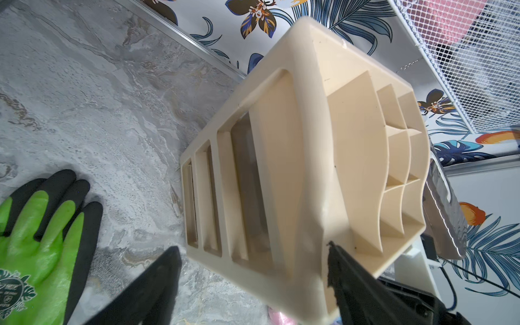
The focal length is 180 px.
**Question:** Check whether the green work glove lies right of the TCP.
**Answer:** no

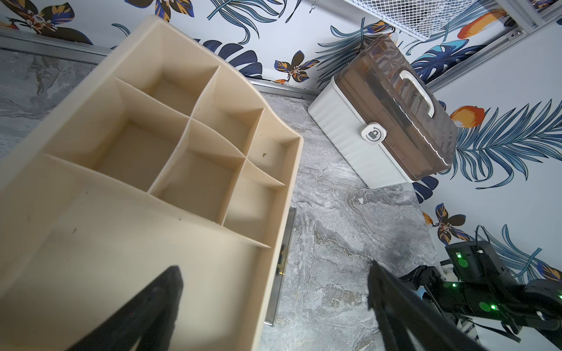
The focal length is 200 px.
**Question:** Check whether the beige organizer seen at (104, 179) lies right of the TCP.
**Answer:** no

